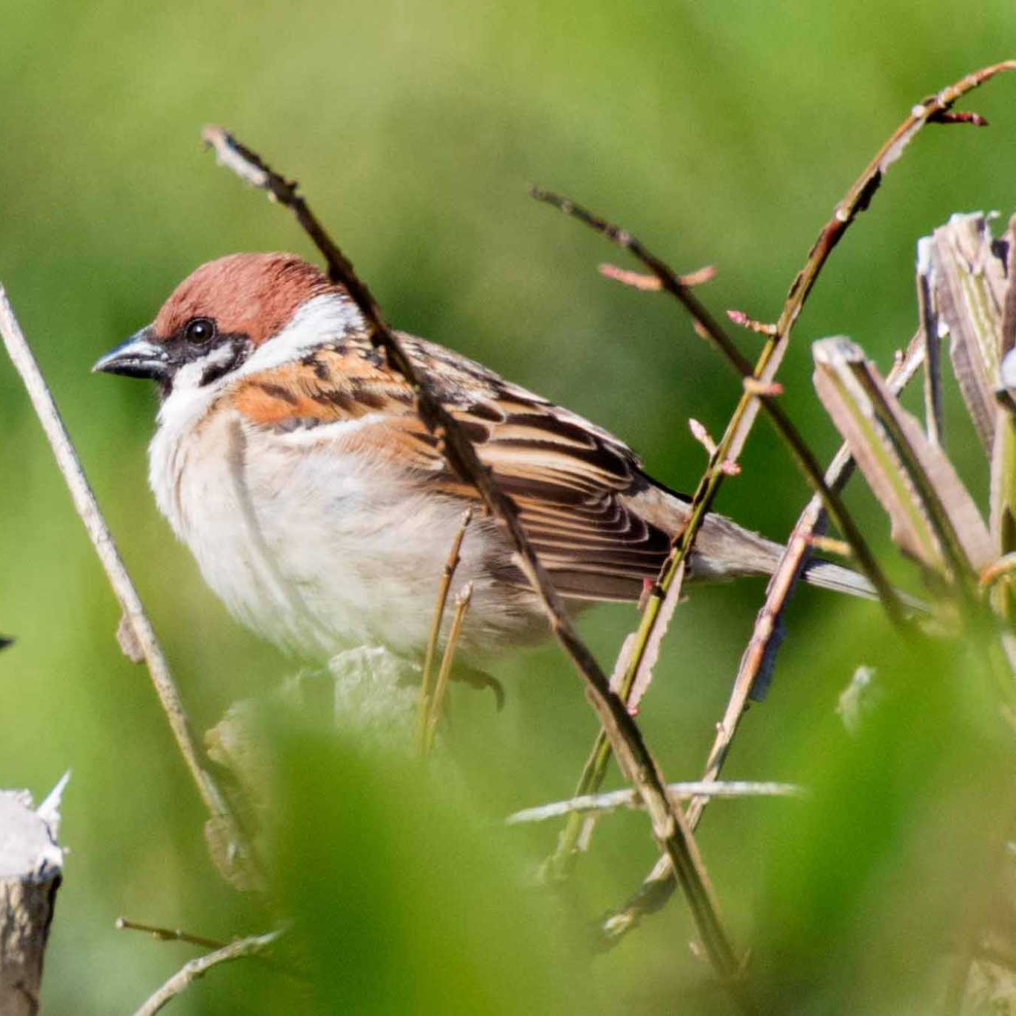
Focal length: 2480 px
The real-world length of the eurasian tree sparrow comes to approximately 13.3 centimetres.
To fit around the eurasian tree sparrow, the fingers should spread 5.4 centimetres.
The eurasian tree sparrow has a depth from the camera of 41.1 centimetres.
